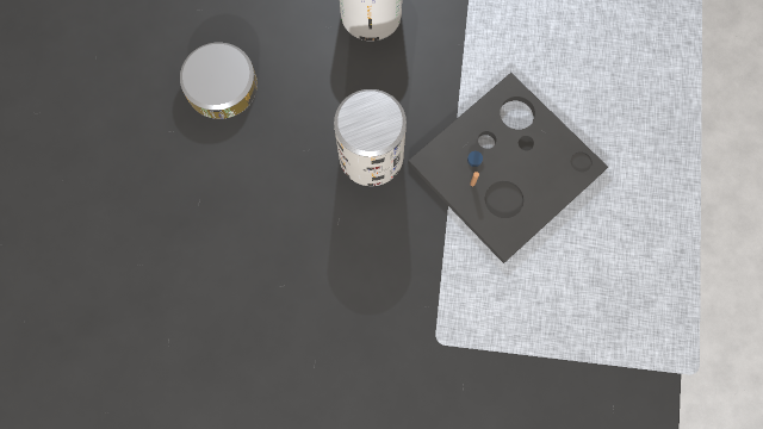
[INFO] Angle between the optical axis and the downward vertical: 15 deg
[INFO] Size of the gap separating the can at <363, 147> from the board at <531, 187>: 6 mm
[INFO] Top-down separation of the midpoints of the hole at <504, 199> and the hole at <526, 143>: 73 mm
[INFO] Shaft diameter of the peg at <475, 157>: 17 mm
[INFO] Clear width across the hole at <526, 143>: 19 mm
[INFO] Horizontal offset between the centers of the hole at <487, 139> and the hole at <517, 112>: 50 mm
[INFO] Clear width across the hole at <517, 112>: 41 mm
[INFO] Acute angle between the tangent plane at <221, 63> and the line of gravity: 90 deg
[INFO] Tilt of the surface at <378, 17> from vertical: 0 deg
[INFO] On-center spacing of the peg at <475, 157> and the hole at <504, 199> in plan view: 57 mm
